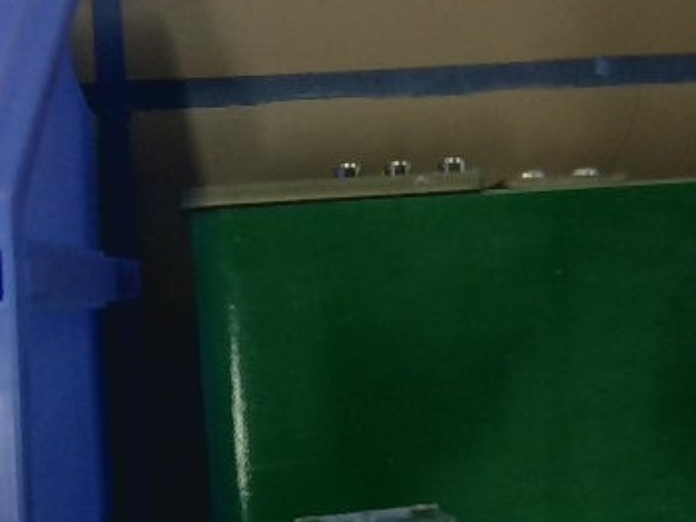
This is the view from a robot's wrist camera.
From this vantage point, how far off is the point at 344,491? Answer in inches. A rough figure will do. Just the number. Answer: 9
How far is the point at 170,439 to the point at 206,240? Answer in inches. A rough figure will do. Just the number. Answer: 4
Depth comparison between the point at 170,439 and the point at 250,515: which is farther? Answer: point at 170,439
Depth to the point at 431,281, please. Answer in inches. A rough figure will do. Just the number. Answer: 10
